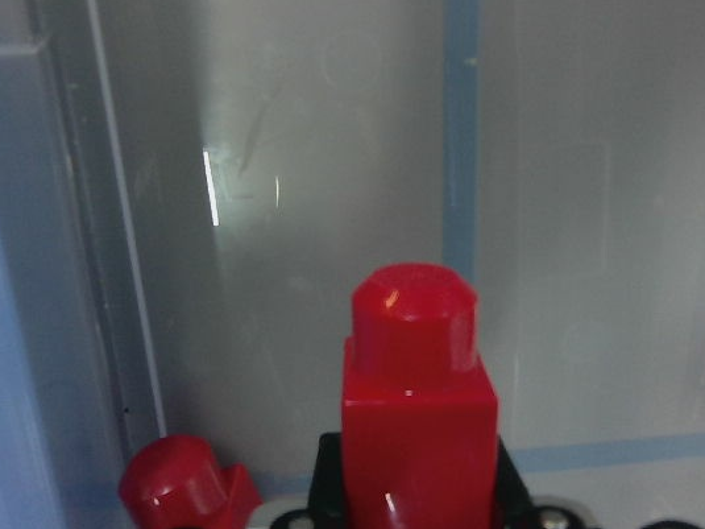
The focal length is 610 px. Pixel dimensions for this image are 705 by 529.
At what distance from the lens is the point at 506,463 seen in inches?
5.08

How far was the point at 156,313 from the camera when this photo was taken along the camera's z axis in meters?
0.181

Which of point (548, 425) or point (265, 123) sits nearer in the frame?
point (265, 123)

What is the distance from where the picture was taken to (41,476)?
0.152 metres

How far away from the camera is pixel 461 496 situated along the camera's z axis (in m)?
0.120

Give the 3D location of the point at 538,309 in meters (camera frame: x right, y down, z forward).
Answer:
(0.058, 0.014, 0.191)

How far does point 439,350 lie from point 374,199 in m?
0.069

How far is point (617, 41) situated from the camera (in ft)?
0.552

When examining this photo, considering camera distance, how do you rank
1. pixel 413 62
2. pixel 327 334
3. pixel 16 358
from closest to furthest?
pixel 16 358 < pixel 413 62 < pixel 327 334

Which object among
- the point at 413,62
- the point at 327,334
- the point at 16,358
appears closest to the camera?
the point at 16,358

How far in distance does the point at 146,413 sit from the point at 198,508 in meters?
0.037

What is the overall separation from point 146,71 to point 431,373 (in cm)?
10.9

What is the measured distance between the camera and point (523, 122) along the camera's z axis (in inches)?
6.81

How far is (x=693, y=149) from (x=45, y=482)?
0.654 ft

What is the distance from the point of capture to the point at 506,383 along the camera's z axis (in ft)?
0.650

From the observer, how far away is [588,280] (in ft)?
0.620

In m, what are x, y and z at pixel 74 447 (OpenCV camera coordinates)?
(-0.075, 0.049, 0.167)

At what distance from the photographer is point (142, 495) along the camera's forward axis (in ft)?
0.539

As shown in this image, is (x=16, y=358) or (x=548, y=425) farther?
(x=548, y=425)

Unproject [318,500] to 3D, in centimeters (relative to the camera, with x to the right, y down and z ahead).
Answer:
(-0.7, 4.6, 12.0)

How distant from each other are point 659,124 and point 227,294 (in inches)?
5.36

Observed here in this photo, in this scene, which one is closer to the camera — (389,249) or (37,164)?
(37,164)

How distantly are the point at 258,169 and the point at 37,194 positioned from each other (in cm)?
5.6
